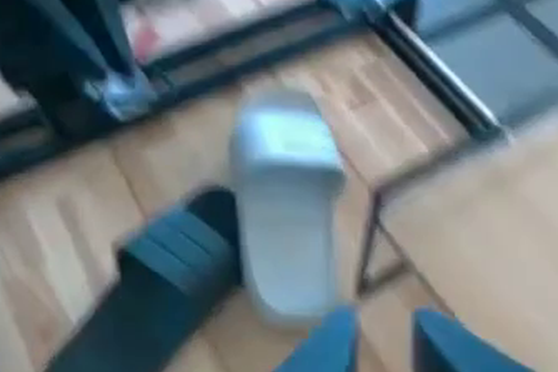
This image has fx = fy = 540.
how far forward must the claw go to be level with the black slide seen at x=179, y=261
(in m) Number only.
0.328
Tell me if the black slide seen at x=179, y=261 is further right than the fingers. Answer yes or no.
No
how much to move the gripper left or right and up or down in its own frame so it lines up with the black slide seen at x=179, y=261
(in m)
0.154 to the left, 0.123 down
